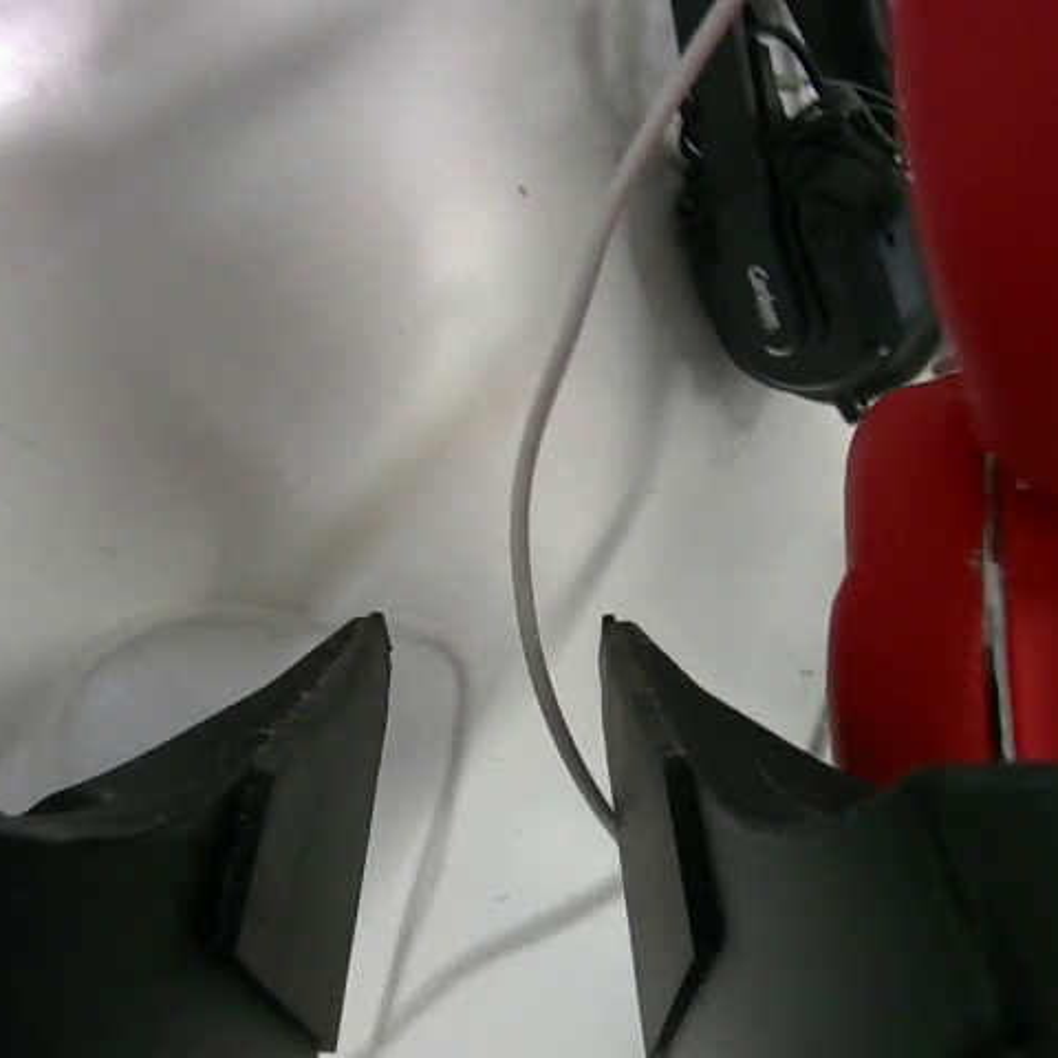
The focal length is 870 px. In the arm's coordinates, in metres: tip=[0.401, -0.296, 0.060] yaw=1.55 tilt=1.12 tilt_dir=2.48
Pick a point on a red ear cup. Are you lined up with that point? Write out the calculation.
Red ear cup: pixel (1054, 115)
Spot straight below the gripper: (491, 637)
Offset right in the image ≈ -0.028 m (measured parallel to the ground, though from here the point appears right of the landing spot)
Offset up in the image ≈ 0.056 m
Image right, in the arm's axes = (cos(yaw), sin(yaw)) = (cos(1.55), sin(1.55)) = (0.021, 1.000)
Image up, in the arm's axes = (-sin(yaw), cos(yaw)) = (-1.000, 0.021)
Move = offset right × image right + offset up × image up = -0.028 × (0.021, 1.000) + 0.056 × (-1.000, 0.021) = (-0.057, -0.027) m
Goal = tip + move = (0.401, -0.296) + (-0.057, -0.027) = (0.344, -0.323) m
Length of the move = √((-0.057)² + (-0.027)²) = 0.063 m
Lined up (within 0.02 m)? 0.063 ≥ 0.02, so no
